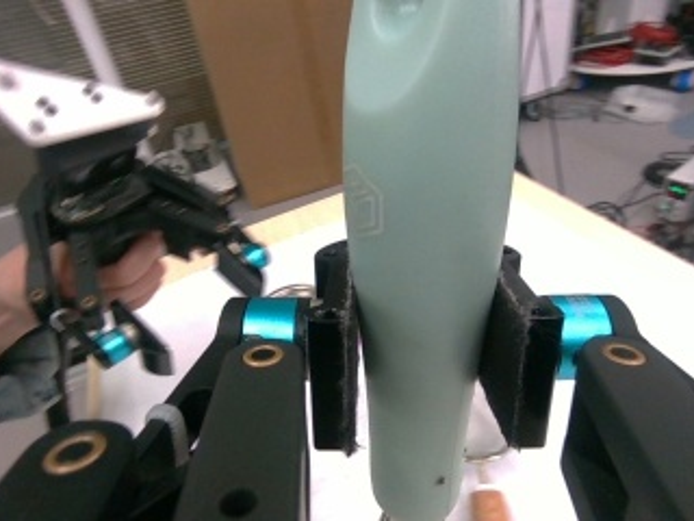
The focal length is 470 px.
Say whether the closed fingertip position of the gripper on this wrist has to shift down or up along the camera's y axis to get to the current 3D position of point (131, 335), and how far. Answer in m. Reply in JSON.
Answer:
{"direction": "down", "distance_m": 0.028}

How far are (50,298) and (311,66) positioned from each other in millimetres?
1724

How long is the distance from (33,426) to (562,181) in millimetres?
1948

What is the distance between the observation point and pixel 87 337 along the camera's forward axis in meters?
0.223

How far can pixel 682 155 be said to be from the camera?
1.836 metres

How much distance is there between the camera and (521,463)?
1.048 feet

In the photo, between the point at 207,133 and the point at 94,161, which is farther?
the point at 207,133

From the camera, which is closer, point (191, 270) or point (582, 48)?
point (191, 270)

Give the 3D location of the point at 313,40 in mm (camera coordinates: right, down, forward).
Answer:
(-123, -810, 1733)

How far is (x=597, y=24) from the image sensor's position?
2574 mm

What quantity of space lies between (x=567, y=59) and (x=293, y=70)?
1.438 m

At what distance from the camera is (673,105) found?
2210 mm

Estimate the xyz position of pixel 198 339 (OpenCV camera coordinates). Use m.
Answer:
(-0.149, 0.079, 0.479)

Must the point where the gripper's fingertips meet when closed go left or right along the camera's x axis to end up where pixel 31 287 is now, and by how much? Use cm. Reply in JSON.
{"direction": "left", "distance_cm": 16.4}

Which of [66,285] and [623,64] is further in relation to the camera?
[623,64]

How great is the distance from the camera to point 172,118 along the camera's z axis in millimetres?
2378

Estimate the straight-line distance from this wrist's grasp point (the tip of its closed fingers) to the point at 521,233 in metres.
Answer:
0.459

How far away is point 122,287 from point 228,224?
79 mm

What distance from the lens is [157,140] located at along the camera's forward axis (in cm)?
239.4

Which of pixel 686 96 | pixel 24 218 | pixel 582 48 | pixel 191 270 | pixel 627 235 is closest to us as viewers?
pixel 24 218

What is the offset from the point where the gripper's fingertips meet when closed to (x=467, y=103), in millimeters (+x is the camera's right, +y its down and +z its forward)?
(3, -27, -49)

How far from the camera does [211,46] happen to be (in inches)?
64.78

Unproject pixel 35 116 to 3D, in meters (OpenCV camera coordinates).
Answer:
(-0.148, -0.069, 0.228)

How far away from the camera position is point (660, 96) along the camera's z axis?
2268 mm

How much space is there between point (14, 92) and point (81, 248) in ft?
0.260

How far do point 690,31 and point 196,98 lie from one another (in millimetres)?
2663

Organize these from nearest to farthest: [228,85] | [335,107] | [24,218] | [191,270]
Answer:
[24,218] → [191,270] → [228,85] → [335,107]
